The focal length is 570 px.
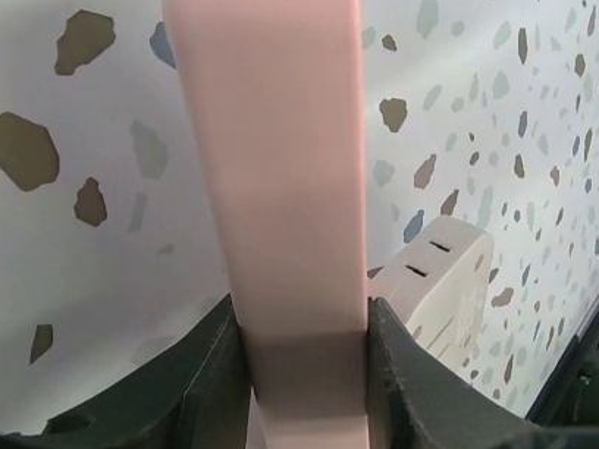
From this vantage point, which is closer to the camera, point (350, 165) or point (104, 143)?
point (350, 165)

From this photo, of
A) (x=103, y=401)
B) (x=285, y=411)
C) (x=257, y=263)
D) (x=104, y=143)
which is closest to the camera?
(x=103, y=401)

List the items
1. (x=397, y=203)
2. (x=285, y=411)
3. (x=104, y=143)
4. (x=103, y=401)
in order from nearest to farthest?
1. (x=103, y=401)
2. (x=285, y=411)
3. (x=104, y=143)
4. (x=397, y=203)

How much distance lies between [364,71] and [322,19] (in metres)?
0.15

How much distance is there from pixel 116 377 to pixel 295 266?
8.7 cm

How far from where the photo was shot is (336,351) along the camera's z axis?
119 millimetres

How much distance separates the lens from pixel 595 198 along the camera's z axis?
0.46 meters

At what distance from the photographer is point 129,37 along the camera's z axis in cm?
15.1

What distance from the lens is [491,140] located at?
1.006ft

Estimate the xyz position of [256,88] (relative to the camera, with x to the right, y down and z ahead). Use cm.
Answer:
(-0.6, -2.0, 8.4)

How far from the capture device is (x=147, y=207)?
16.4 cm

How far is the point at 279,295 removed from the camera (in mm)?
110

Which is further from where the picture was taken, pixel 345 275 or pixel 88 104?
pixel 88 104

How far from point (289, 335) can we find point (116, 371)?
73 millimetres

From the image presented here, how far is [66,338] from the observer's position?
0.15m

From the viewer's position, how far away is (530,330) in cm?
39.9

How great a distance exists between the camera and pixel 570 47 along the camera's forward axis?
36.7 centimetres

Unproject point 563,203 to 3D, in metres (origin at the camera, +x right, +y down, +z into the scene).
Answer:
(0.193, -0.016, 0.406)

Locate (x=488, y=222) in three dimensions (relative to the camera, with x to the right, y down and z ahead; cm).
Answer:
(10.8, -0.1, 32.0)

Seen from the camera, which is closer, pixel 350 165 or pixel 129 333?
pixel 350 165

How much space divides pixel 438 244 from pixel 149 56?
98 millimetres

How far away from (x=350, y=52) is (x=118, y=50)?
90 millimetres

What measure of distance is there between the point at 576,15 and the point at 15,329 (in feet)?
1.23
